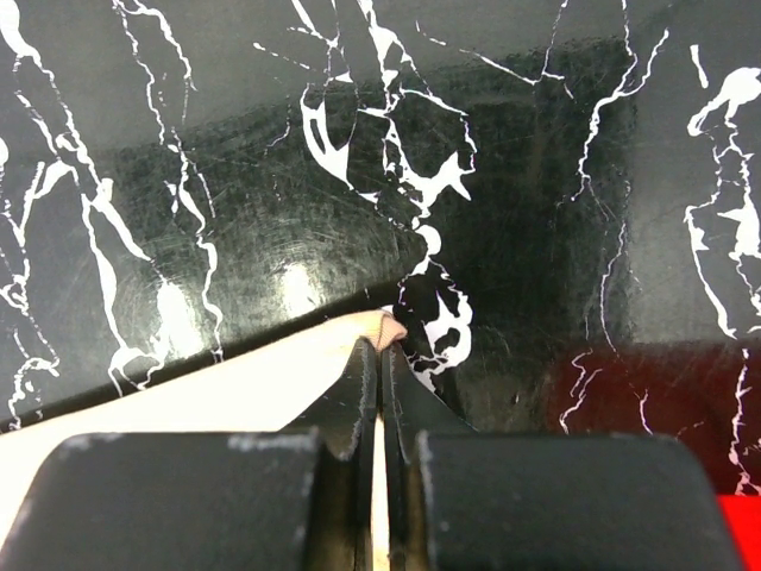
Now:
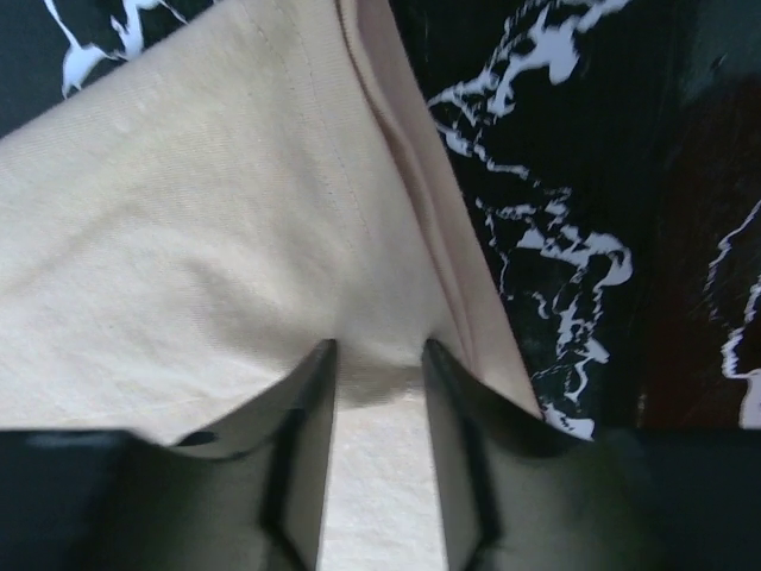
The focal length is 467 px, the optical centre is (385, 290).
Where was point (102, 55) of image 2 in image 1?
[140, 353]
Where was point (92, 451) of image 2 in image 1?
on the gripper
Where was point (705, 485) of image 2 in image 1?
on the gripper
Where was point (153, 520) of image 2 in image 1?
on the gripper
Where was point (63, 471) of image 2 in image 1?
on the gripper
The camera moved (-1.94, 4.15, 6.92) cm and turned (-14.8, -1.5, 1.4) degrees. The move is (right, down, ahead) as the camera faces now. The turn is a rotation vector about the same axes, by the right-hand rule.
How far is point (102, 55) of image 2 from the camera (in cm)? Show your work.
Match in image 1: (140, 353)
Lens distortion: small
Corrected for the turn = (140, 353) rotated by (14.8, 1.5, -1.4) degrees = (156, 237)
Parallax in y = 237 - 55 = 182 px
Pixels from centre = 237 - 290 = -53 px
Depth = (focal length · move down - pixels from centre · move ahead) / parallax = (467 · 4.15 - (-53) · 6.92) / 182 = (1938.05 - (-366.76)) / 182 = 2304.81 / 182 = 12.7 cm
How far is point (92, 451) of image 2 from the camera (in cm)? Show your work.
Match in image 1: it moves with the camera, so can't triangulate
Depth ≈ 3.3 cm
